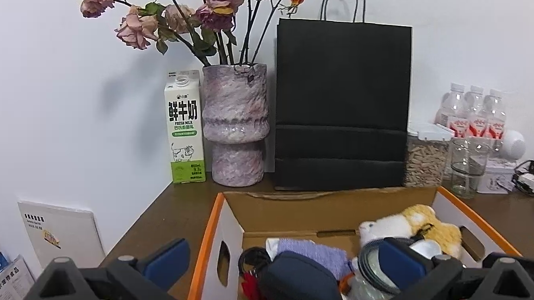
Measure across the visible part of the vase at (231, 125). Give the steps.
True size: about 12.8 cm
Opposite edges: (203, 126), (269, 124)
Size in pixels = sqrt((269 - 203)^2 + (126 - 124)^2) = 66 px
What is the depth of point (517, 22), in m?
0.531
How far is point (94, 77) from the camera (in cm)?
63.7
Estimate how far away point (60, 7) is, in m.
0.568
